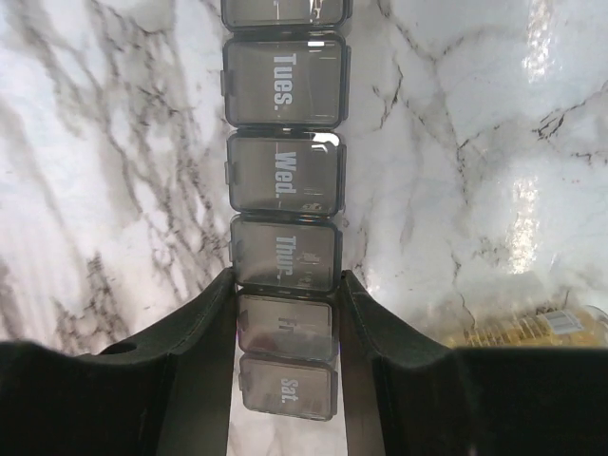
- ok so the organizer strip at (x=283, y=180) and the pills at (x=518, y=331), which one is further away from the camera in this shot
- the pills
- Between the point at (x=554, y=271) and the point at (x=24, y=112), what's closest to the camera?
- the point at (x=554, y=271)
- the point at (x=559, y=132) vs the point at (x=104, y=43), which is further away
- the point at (x=104, y=43)
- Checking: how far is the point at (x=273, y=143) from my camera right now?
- 119 millimetres
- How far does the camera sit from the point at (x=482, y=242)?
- 181 millimetres
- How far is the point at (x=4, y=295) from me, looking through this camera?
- 271 millimetres
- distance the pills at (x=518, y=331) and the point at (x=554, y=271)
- 39 millimetres
